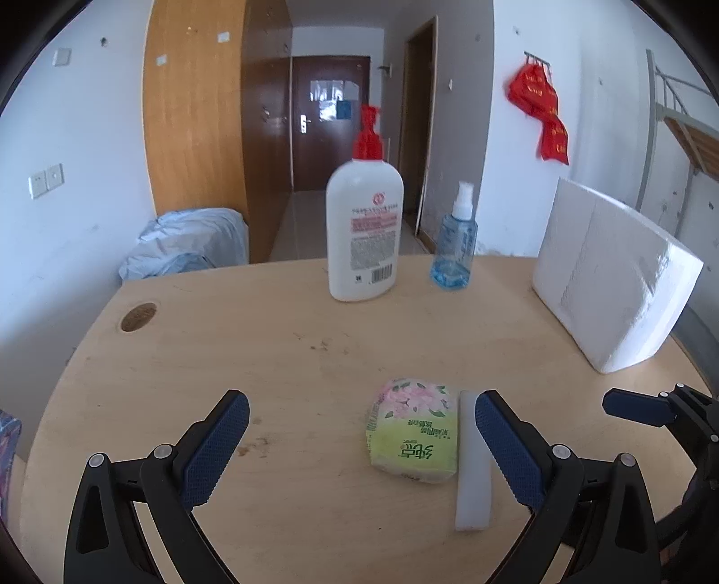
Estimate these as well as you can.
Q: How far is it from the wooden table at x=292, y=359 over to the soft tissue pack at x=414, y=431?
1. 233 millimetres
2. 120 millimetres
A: 2. 120 millimetres
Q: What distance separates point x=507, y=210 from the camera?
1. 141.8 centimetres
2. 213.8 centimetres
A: 1. 141.8 centimetres
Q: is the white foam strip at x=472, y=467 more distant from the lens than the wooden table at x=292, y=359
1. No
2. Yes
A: 1. No
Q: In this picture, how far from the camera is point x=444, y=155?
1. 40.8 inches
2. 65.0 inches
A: 2. 65.0 inches
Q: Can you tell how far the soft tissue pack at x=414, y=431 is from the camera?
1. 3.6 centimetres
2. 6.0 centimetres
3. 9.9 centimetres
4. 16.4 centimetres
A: 4. 16.4 centimetres
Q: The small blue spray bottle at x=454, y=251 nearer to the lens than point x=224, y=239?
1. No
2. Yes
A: 2. Yes
